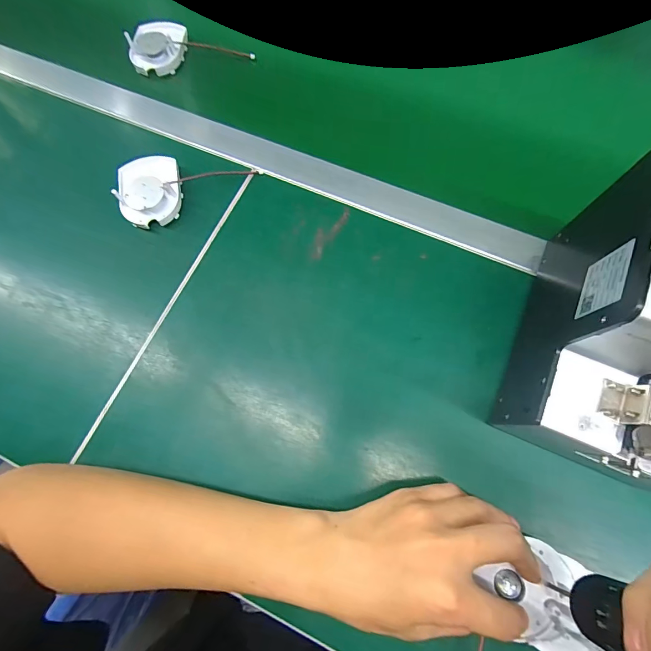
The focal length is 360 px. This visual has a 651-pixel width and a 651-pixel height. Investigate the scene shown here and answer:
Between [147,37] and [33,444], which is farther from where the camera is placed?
[147,37]

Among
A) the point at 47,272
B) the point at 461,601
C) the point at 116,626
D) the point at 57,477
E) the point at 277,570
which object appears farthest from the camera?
the point at 116,626

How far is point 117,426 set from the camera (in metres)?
0.312

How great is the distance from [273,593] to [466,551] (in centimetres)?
12.1

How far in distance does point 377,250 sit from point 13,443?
0.357 metres

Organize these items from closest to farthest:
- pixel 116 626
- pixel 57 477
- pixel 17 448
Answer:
pixel 57 477
pixel 17 448
pixel 116 626

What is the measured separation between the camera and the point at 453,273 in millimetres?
344

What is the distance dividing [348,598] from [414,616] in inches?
1.54

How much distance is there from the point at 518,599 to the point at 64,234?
1.648ft

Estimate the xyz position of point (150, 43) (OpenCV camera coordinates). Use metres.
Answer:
(-0.205, -0.331, 0.422)

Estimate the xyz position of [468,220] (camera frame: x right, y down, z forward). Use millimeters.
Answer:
(145, -106, 364)

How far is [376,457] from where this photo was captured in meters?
0.299

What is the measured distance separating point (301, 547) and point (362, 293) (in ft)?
0.687

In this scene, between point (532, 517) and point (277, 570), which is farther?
point (532, 517)

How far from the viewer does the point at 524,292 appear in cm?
32.9

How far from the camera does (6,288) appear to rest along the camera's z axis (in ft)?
1.174

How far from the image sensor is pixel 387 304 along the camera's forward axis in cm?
33.4

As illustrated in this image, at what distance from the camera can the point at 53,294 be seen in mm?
353

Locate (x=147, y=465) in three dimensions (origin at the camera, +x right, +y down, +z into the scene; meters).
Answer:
(-0.149, 0.117, 0.300)

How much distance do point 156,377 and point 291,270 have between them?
15.7 centimetres

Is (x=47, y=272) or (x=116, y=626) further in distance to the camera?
(x=116, y=626)

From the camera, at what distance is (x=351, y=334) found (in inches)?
12.89

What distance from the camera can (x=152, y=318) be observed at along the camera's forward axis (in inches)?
13.54
